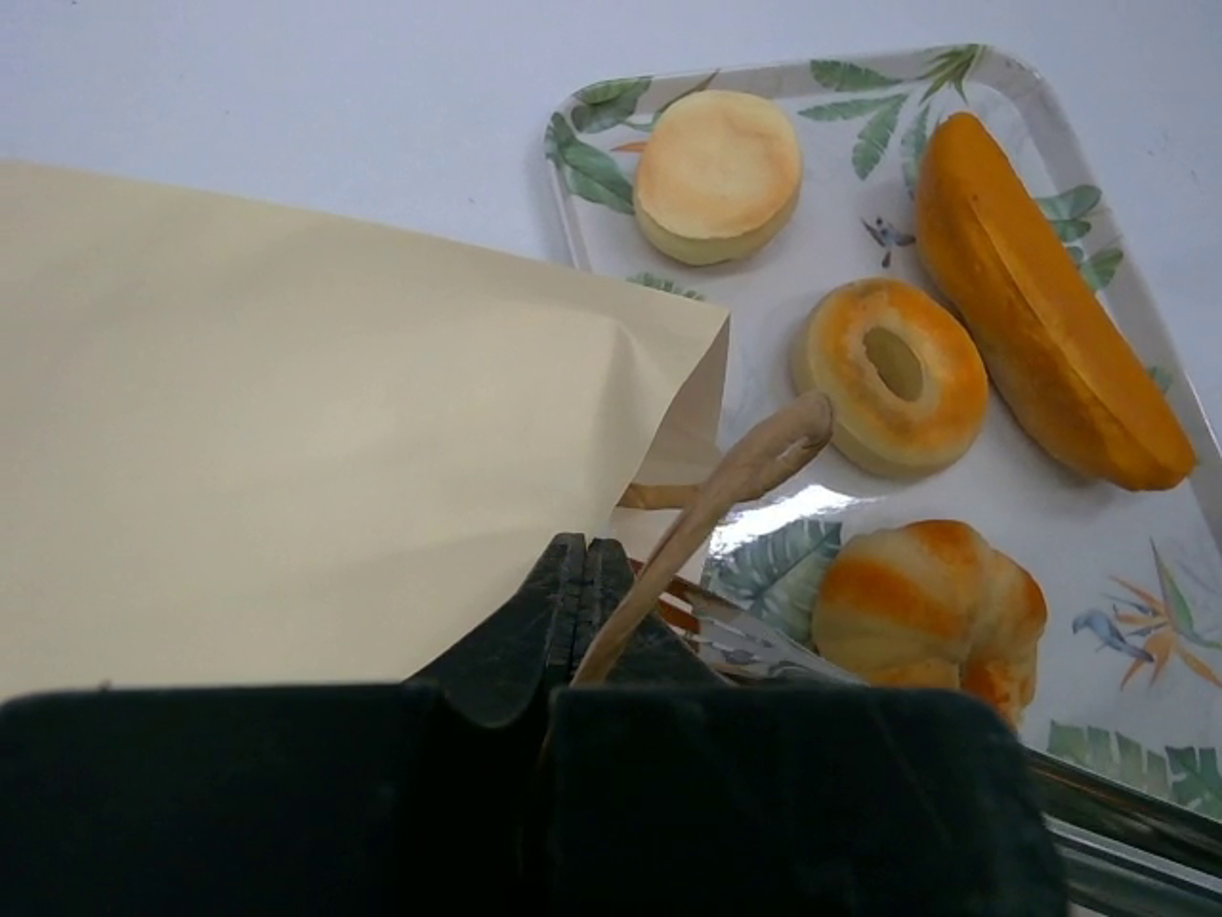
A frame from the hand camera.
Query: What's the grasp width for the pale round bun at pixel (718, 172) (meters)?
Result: Approximately 0.075 m.
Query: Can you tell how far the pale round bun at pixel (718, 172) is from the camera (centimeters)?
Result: 34.1 cm, roughly.
